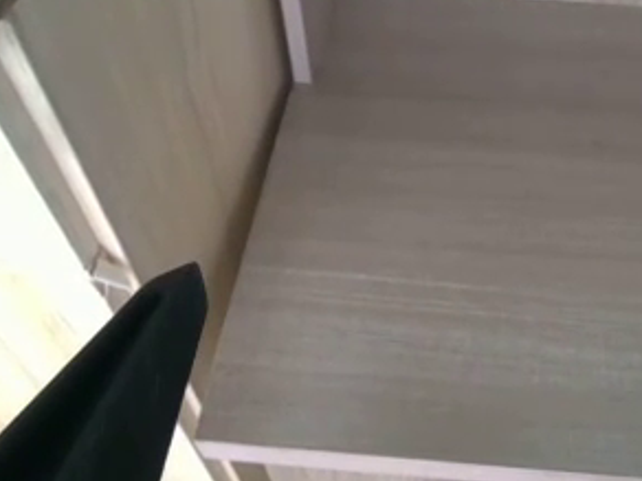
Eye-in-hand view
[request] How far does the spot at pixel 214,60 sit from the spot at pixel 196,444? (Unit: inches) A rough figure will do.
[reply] about 9 in
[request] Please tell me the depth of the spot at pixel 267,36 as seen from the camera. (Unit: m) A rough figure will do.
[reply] about 0.57 m
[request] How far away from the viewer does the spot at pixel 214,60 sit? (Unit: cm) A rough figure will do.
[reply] about 48 cm
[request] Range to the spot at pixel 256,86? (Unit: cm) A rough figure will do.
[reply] about 56 cm
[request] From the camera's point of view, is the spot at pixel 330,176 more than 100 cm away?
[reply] no
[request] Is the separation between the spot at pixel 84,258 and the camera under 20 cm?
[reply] no
